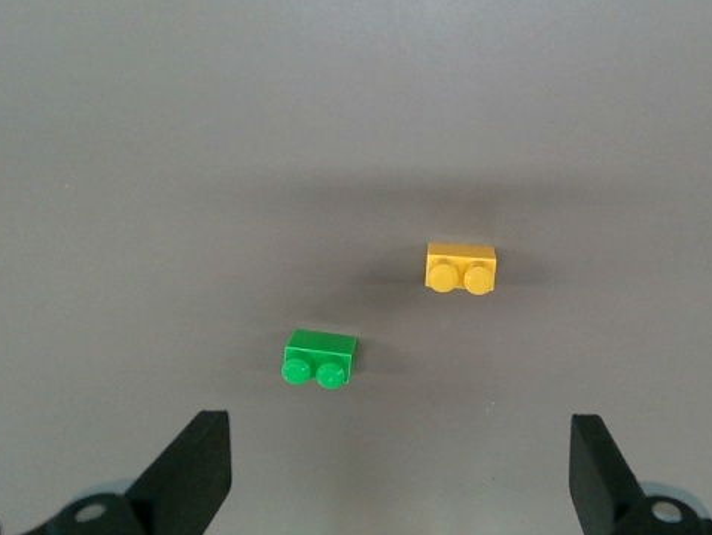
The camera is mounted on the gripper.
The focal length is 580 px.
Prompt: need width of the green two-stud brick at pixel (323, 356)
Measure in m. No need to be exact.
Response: 0.06 meters.

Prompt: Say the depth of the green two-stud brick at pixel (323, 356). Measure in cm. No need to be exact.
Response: 54 centimeters.

